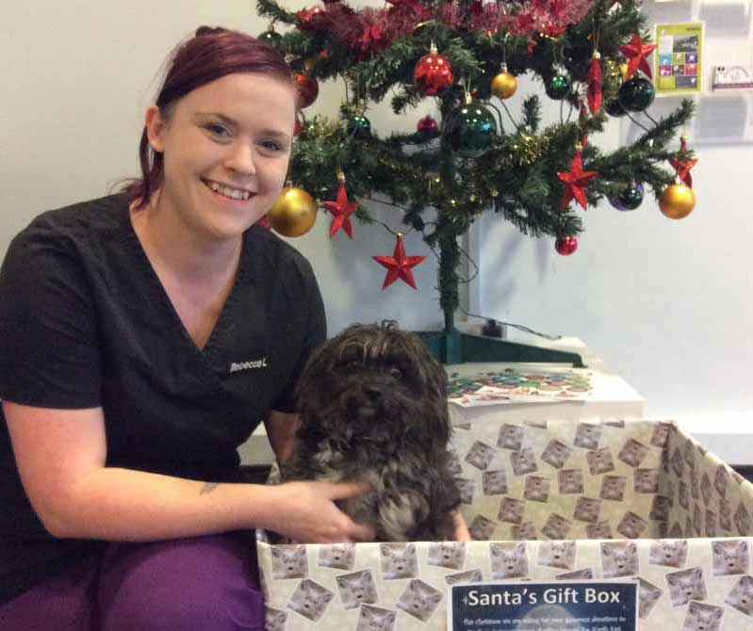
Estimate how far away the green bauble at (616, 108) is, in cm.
165.7
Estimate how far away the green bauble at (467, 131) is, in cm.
137.4
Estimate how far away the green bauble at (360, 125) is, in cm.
163.5
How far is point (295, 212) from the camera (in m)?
1.54
